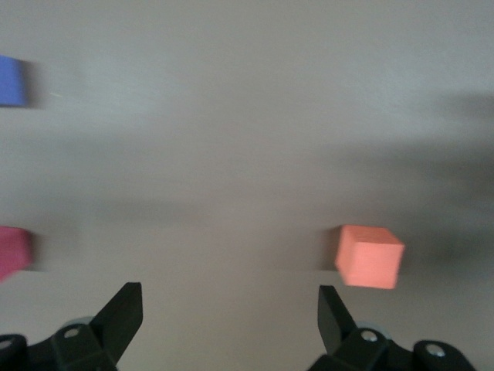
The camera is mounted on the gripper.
**Question:** With the camera held level facing north, which way from centre lies the red-pink cube at (14, 239), west or east? Answer in JSON.
**Answer:** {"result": "west"}

**Question:** A tool is carried from the red-pink cube at (14, 239) straight over to the orange block at (369, 254). Does it head right or left in the picture? Answer in JSON.
**Answer:** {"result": "right"}

**Question:** Sorting the image centre and the orange block at (369, 254) by x descending, which comes first, the object or the centre? Answer in JSON.
**Answer:** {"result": "the object"}

